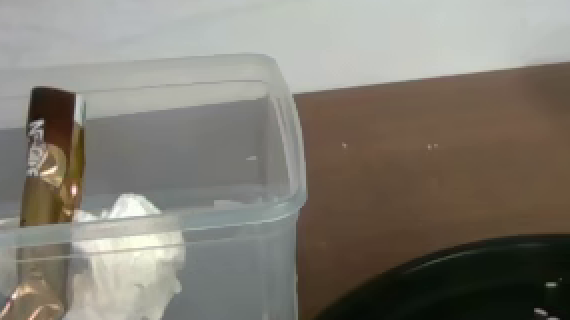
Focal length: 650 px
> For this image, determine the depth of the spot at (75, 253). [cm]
25.4 cm
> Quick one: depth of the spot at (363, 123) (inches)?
22.7 in
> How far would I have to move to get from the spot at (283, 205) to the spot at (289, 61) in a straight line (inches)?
15.4 in
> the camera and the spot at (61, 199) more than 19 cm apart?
yes
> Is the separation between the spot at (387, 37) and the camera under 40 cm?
no
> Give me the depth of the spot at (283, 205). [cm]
25.6 cm
